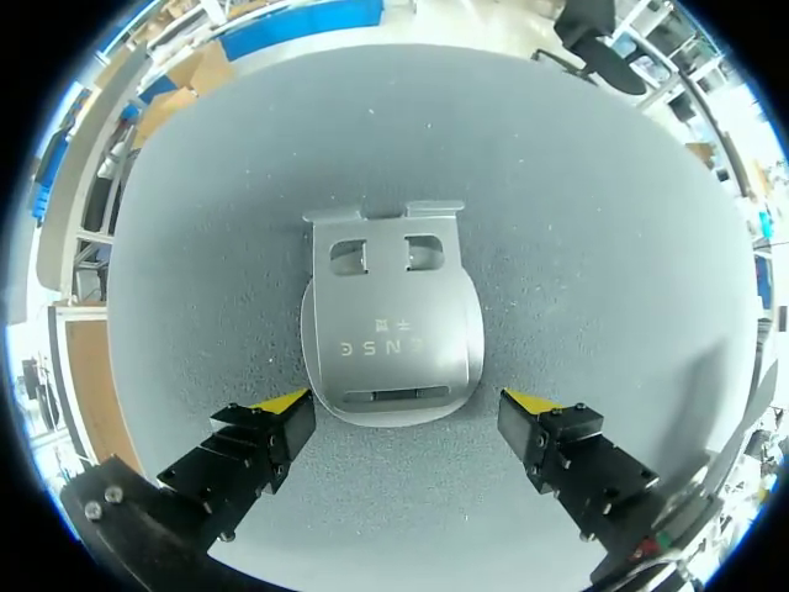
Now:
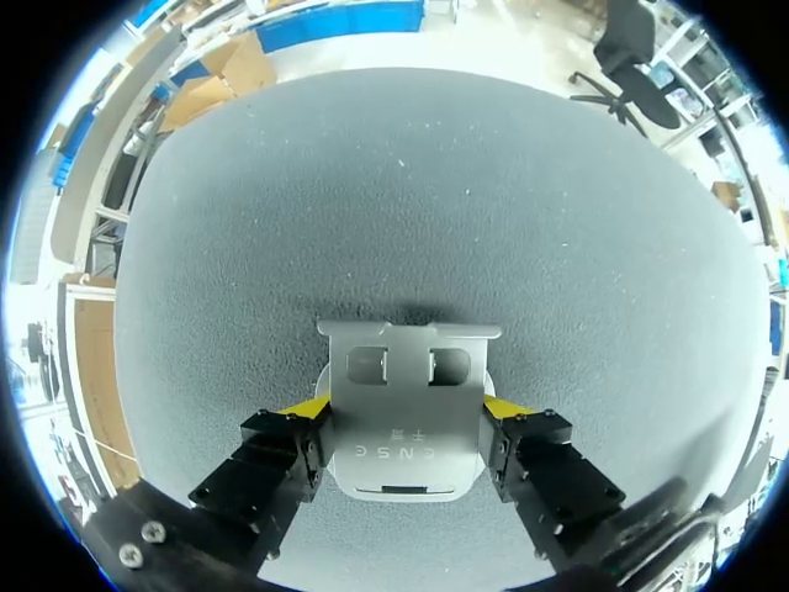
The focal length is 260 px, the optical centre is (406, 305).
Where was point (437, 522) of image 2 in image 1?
[443, 452]
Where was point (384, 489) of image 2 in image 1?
[374, 396]
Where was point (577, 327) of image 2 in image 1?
[545, 229]
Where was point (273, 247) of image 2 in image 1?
[260, 190]
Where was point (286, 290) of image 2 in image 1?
[274, 221]
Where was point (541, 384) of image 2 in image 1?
[521, 281]
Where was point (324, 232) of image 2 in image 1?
[306, 170]
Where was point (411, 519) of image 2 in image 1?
[415, 451]
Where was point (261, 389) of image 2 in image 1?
[251, 319]
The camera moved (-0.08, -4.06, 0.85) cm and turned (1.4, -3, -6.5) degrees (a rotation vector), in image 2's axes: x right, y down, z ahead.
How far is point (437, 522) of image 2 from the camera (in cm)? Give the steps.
Same point in image 1: (443, 452)
Lens distortion: too large to triangulate
Depth ≈ 10.7 cm
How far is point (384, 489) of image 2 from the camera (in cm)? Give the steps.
Same point in image 1: (374, 396)
Lens distortion: too large to triangulate
Depth ≈ 9.0 cm
